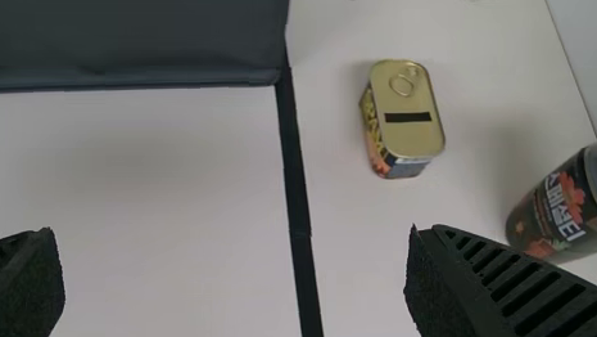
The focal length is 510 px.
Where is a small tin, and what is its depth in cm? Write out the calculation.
Location: (402, 122)
Edges: (385, 60), (414, 176)
Size in the image = sqrt((414 - 385)**2 + (176 - 60)**2) = 120 px
Physical size ~ 10.8 cm
Distance = focal length * physical size / size in the image = 510 * 10.8 / 120 = 45.9 cm
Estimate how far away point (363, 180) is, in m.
0.461
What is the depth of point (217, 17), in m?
0.410
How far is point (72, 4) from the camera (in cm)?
38.4
